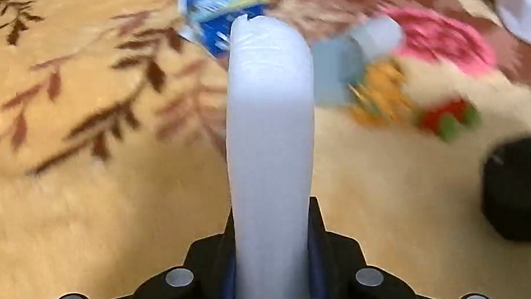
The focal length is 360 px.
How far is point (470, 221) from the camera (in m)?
0.201
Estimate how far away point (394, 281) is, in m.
0.076
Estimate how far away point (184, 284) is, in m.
0.074
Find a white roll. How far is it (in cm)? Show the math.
Location: (268, 132)
Endpoints: (231, 198), (309, 198)
Apparent span = 309 − 231 = 78 px
Actual span ≈ 2.1 cm
Distance = focal length × actual span ÷ apparent span = 360 × 2.1 ÷ 78 = 9.7 cm
